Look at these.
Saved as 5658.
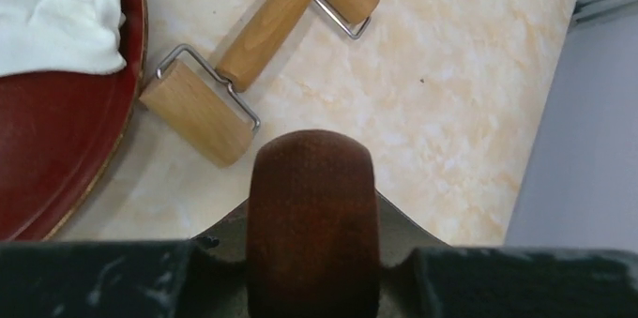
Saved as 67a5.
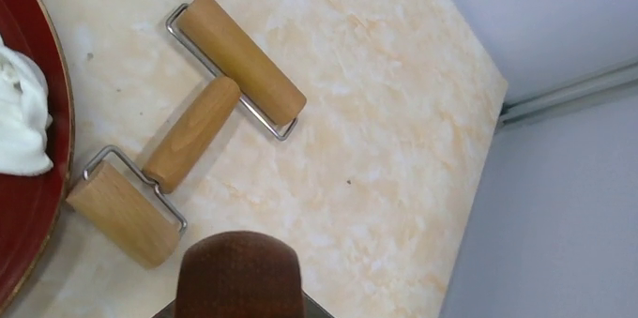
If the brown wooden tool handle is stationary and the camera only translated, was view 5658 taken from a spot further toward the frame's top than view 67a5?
no
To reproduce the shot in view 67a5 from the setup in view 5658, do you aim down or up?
up
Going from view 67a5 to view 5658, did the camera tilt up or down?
down
